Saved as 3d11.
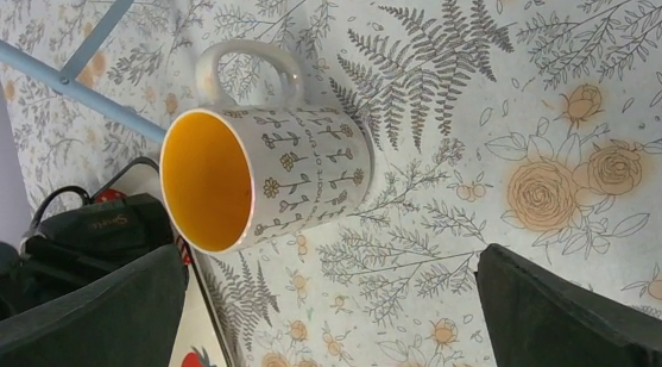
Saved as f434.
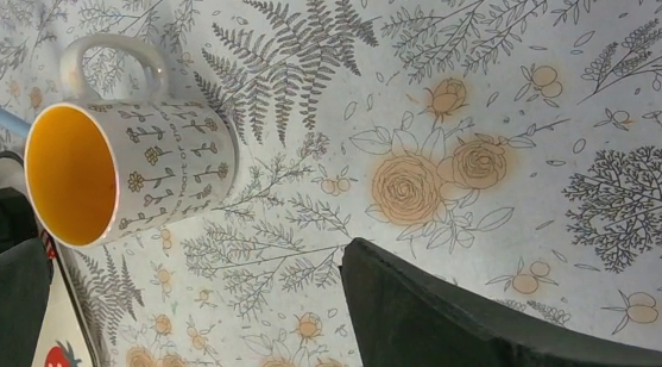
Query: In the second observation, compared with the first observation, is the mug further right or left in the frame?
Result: Left.
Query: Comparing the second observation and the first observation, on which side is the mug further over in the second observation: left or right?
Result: Left.
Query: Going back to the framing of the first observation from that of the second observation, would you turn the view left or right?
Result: Left.
